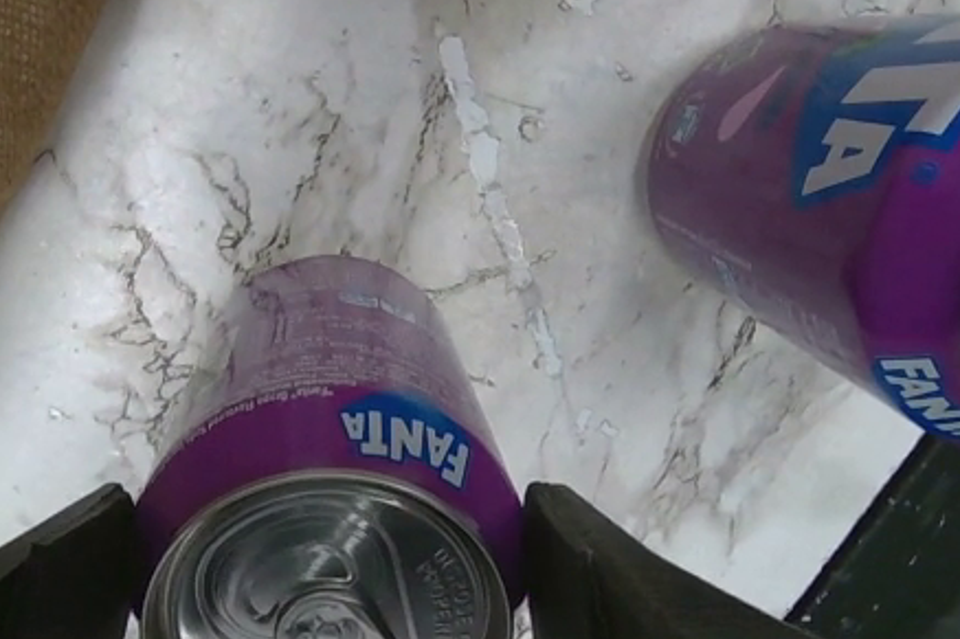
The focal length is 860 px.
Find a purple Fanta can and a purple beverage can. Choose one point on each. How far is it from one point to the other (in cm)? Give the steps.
Purple Fanta can: pixel (860, 176), depth ≈ 12.7 cm
Purple beverage can: pixel (328, 512), depth ≈ 11.8 cm
Difference across the image ≈ 9.2 cm
Depth difference = 12.7 − 11.8 = 0.9 cm
Total distance = √(difference across the image² + depth difference²) = √(9.2² + 0.9²) = 9.2 cm
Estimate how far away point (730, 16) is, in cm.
20.3
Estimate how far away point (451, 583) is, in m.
0.122
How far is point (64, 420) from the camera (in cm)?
23.3
